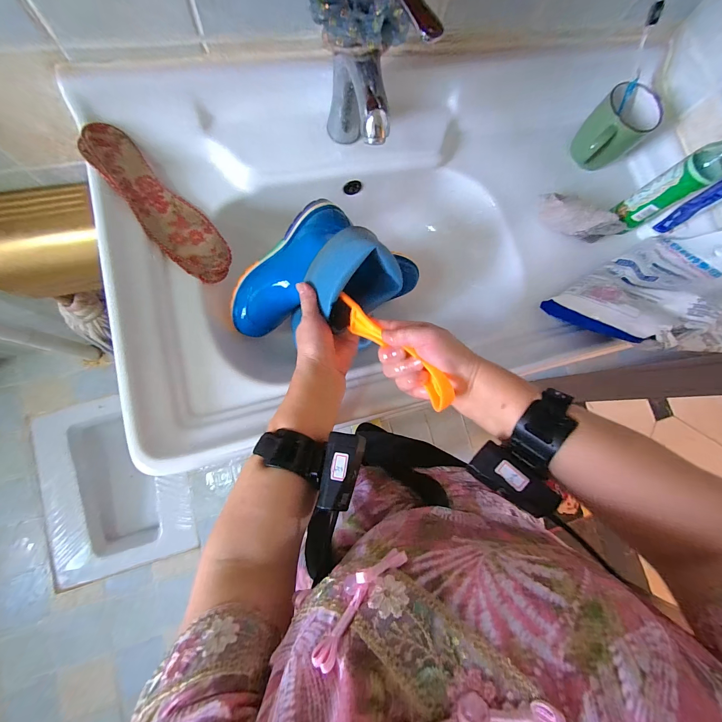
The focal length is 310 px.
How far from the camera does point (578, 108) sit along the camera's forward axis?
0.51 meters

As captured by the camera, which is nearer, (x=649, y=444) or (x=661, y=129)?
(x=649, y=444)

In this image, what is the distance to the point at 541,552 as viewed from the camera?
0.20m

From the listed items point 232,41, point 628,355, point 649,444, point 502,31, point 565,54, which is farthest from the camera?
point 628,355

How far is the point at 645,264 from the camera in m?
0.49

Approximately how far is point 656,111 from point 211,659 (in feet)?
2.63

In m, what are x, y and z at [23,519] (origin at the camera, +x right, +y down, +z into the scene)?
(-1.087, 0.512, 1.005)

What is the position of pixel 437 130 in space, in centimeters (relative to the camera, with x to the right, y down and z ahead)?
(11.9, -35.9, 48.7)

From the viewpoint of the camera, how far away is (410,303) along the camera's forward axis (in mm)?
564

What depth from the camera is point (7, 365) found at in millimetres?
1060

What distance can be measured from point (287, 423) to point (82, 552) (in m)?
1.24

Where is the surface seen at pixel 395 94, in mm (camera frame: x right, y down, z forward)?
(51, -396, 464)

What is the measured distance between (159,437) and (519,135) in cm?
71.8

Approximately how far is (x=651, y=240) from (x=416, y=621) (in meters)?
0.67

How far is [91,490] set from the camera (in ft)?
3.52

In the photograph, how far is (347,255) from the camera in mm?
341

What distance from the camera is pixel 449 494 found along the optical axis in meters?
0.35

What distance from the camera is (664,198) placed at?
448 millimetres

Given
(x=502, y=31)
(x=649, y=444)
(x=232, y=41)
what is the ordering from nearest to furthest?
(x=649, y=444), (x=232, y=41), (x=502, y=31)

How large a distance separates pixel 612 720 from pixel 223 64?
64.2 centimetres

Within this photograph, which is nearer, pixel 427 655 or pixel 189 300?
pixel 427 655

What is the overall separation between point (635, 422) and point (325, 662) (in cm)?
173.0
